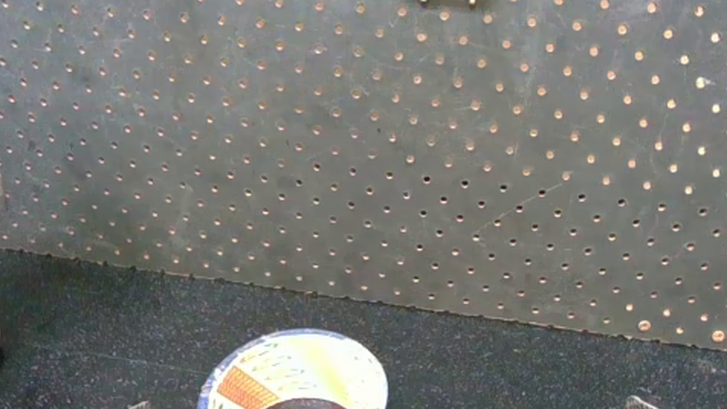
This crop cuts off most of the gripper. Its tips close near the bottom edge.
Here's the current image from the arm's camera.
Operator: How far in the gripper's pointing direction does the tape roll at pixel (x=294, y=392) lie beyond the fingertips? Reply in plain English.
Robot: 14.2 cm forward.
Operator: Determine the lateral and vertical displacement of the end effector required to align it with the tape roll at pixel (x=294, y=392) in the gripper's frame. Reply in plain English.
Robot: You'd move 5.8 cm to the left and 13.5 cm down.
